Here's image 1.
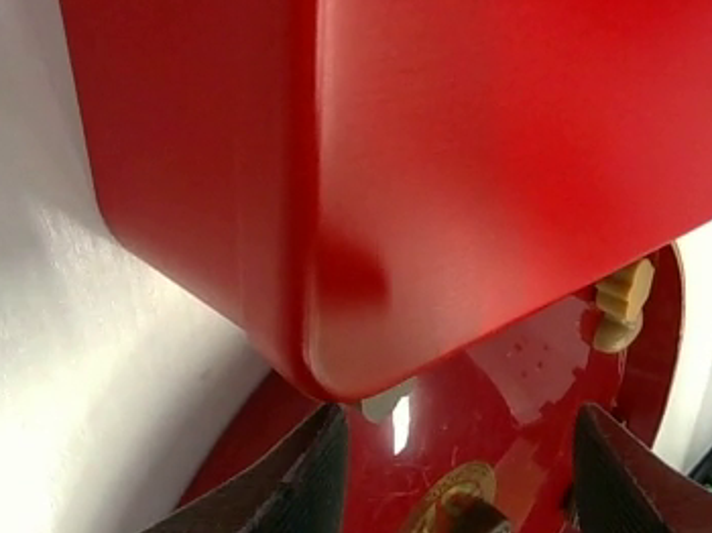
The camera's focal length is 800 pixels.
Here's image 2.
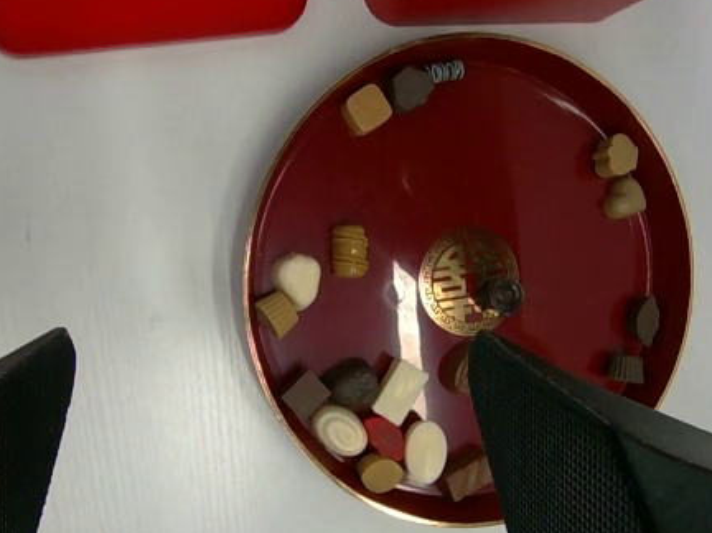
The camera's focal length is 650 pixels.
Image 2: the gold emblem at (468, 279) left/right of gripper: Right.
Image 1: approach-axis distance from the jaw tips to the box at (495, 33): 0.8 inches.
